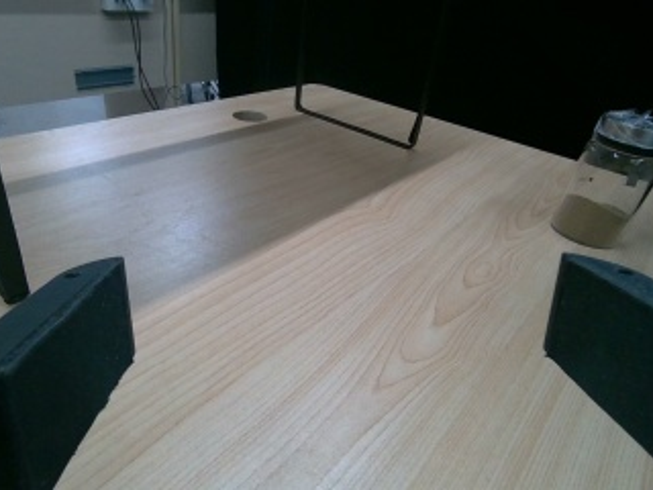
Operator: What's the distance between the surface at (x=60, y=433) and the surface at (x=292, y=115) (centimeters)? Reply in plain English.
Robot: My estimate is 66.0cm.
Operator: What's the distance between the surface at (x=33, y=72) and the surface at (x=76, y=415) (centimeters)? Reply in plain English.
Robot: My estimate is 163.0cm.
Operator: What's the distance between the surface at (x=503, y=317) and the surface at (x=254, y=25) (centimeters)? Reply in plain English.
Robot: My estimate is 139.4cm.
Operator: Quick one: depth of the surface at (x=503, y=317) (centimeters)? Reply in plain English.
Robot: Approximately 32.0cm.
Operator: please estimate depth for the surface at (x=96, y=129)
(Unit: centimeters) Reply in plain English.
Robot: Its depth is about 52.9cm.
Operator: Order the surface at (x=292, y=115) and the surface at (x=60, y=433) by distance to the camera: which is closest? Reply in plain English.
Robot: The surface at (x=60, y=433) is the nearer one.
